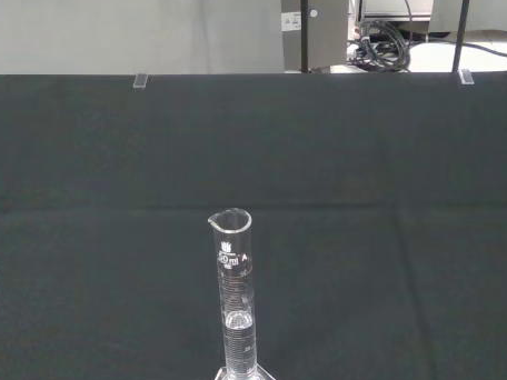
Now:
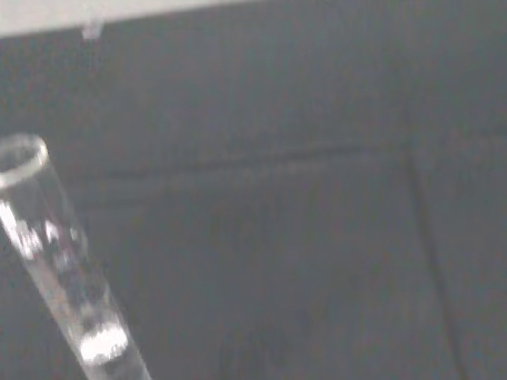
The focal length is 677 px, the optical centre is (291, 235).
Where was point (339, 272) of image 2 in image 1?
[350, 289]
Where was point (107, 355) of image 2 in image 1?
[242, 327]
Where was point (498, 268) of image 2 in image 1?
[452, 295]
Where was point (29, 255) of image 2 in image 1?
[229, 267]
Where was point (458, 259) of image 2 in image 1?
[427, 287]
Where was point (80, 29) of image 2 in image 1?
[130, 80]
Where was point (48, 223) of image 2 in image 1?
[244, 254]
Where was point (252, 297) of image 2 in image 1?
[293, 300]
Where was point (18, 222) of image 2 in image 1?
[231, 252]
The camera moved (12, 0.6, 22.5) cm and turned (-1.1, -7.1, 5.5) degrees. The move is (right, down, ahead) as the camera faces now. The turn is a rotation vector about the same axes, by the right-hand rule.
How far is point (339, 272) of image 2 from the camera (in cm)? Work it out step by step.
Match in image 1: (350, 289)
Lens distortion: small
With the camera's turn undone = (350, 289) rotated by (1.1, 7.1, -5.5) degrees = (440, 267)
Disparity in x = 440 - 339 = 101 px
Pixels from centre = 440 - 291 = 149 px
Depth = (focal length * move right - pixels from centre * move ahead) / disparity = (677 * 12 - 149 * 22.5) / 101 = (8124 - 3352.5) / 101 = 4771.5 / 101 = 47.2 cm
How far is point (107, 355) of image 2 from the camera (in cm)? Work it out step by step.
Match in image 1: (242, 327)
Lens distortion: small
With the camera's turn undone = (242, 327) rotated by (1.1, 7.1, -5.5) degrees = (334, 314)
Disparity in x = 334 - 107 = 227 px
Pixels from centre = 334 - 291 = 43 px
Depth = (focal length * move right - pixels from centre * move ahead) / disparity = (677 * 12 - 43 * 22.5) / 227 = (8124 - 967.5) / 227 = 7156.5 / 227 = 31.5 cm
